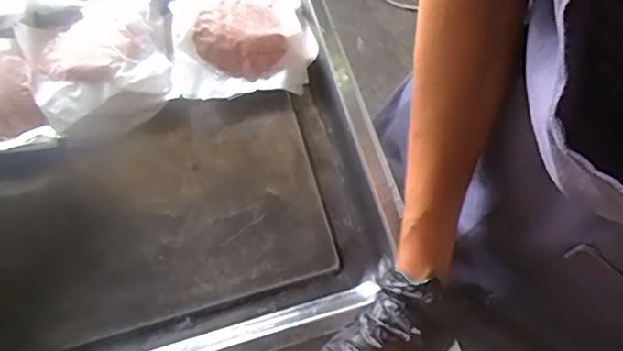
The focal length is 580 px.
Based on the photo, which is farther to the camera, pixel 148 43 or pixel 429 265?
pixel 148 43

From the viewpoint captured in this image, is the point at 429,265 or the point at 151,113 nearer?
the point at 429,265

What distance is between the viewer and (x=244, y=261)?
0.50 metres

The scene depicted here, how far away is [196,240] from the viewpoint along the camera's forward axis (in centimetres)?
50.3

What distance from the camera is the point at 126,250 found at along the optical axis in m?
0.50

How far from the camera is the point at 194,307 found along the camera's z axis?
48.1 cm

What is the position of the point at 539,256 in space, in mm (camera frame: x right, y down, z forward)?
(143, 51, 361)

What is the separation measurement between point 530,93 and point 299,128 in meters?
0.28

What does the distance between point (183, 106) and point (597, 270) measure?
375mm

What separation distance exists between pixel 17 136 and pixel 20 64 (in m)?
0.07

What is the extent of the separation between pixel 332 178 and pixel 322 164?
17mm

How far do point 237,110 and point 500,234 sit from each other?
0.28 metres

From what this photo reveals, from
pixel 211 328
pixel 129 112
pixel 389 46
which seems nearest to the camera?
pixel 211 328

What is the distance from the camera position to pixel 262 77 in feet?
1.70

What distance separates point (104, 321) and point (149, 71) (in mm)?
214

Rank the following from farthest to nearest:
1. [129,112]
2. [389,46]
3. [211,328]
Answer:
[389,46] → [129,112] → [211,328]

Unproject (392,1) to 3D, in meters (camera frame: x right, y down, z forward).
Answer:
(0.200, -0.430, 1.410)

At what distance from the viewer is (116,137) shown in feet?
1.75

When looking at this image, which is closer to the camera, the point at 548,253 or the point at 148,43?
the point at 548,253

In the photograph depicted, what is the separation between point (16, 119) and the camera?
0.50 m

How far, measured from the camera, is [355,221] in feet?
1.67

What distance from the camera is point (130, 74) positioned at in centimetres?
51.0

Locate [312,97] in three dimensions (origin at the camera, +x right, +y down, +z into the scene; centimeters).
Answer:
(0.1, -7.3, 54.0)
